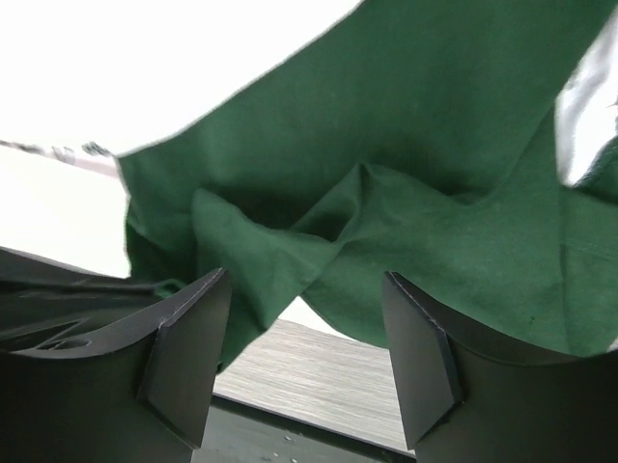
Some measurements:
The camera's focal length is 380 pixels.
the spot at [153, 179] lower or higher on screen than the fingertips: Higher.
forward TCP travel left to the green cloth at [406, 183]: 5.5 centimetres.
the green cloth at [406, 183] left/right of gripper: Right.
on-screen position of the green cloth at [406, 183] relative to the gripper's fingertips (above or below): Above.
